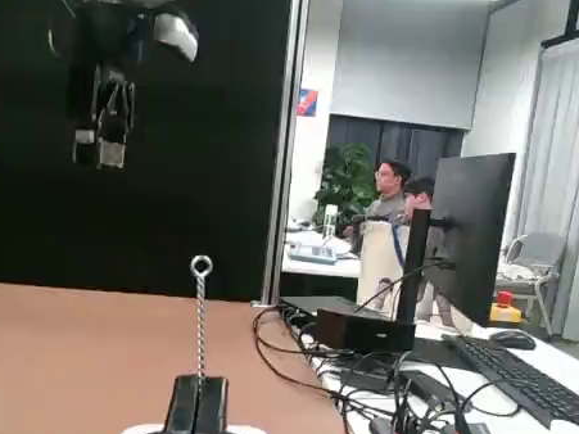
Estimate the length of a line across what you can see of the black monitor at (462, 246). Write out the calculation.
Real size ≈ 31.4 cm
Endpoints: (453, 305), (476, 157)
Size in the image = √((476 − 453)² + (305 − 157)²) = 150 px
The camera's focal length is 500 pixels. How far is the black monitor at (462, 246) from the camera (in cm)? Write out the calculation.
Distance from the camera = focal length × real size / size in the image = 500 × 31.4 / 150 = 104.7 cm
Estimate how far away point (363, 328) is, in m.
1.01
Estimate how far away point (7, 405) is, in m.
0.71
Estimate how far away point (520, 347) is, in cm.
126.4
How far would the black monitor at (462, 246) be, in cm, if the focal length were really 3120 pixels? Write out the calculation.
Distance from the camera = focal length × real size / size in the image = 3120 × 31.4 / 150 = 653.1 cm
